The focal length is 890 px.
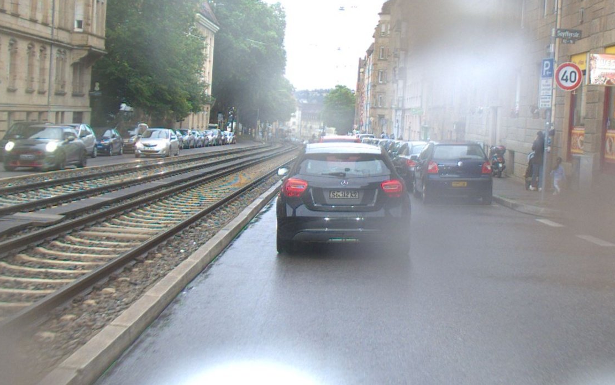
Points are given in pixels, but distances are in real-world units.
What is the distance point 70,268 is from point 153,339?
397 cm

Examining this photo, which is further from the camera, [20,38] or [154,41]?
[154,41]

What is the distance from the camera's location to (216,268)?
10.5 meters

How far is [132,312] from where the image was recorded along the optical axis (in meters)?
7.74

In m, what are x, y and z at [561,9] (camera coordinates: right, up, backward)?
(7.86, 5.36, -26.90)

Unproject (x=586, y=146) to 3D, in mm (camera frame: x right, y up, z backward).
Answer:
(7532, 1171, -23668)

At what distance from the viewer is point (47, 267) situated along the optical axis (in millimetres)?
10453

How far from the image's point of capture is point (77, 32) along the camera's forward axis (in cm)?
5481

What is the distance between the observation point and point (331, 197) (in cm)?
1107

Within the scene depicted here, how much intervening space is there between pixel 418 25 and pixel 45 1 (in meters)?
36.5

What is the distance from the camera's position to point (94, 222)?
14811mm

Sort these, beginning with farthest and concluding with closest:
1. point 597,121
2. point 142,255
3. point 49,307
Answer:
point 597,121
point 142,255
point 49,307

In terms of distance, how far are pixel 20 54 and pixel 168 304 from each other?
4112 cm

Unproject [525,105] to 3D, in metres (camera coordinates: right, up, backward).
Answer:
(7.85, 2.98, -31.70)

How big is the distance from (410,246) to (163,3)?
57.2 meters

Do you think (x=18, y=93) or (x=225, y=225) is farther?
(x=18, y=93)

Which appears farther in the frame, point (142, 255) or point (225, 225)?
point (225, 225)

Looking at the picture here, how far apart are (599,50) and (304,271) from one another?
15068mm

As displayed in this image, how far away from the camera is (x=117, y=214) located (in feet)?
52.5

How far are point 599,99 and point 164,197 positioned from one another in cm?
1132

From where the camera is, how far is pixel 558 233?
14386 mm

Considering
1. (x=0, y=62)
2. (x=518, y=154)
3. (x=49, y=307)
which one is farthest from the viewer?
(x=0, y=62)

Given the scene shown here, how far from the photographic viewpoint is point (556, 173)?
22855mm
